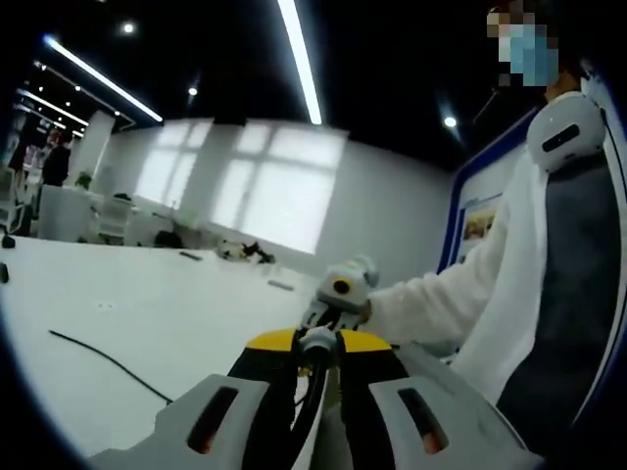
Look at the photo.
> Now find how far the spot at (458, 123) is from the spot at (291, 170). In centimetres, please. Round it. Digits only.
225
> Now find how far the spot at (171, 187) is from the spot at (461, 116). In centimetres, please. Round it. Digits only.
429
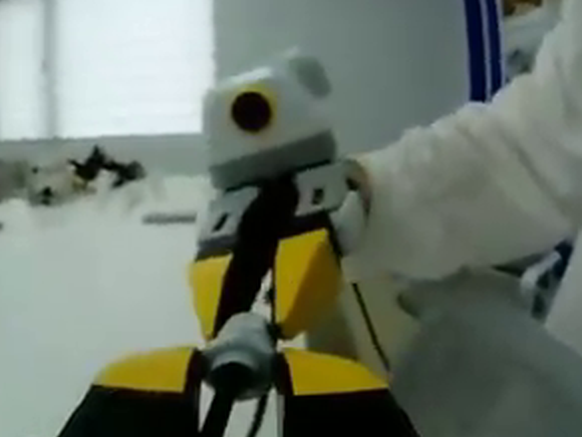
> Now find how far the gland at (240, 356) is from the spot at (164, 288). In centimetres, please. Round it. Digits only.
76
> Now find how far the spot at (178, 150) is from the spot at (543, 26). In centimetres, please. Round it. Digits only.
213
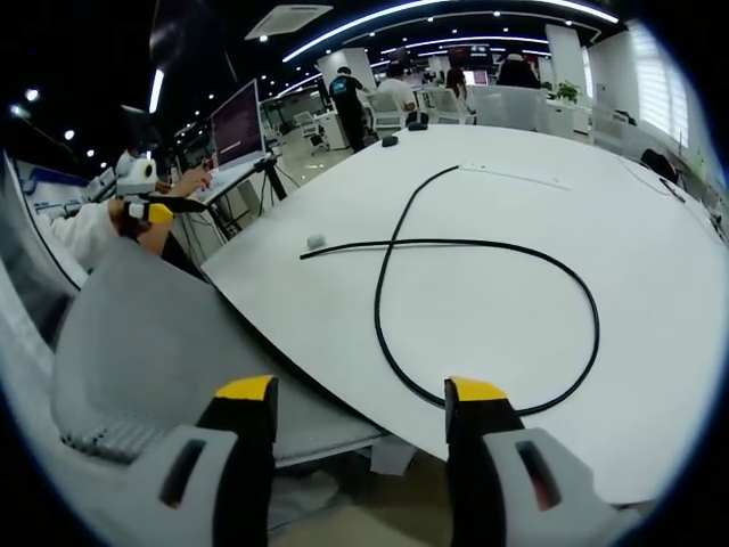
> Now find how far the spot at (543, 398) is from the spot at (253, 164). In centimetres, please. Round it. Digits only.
74
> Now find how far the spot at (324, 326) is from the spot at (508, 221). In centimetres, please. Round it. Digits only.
34
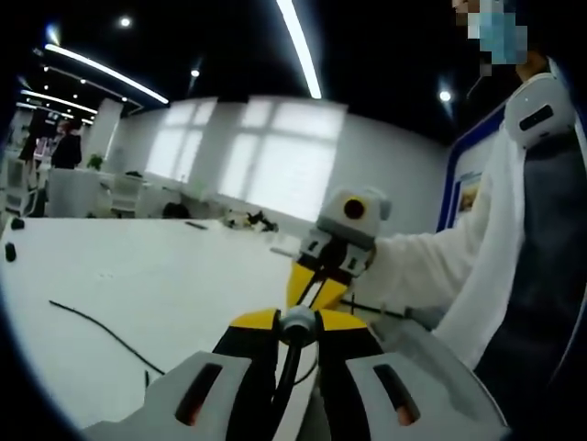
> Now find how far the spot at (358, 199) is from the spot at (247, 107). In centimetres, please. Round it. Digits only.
316
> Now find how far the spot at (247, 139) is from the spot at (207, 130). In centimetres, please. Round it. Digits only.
85
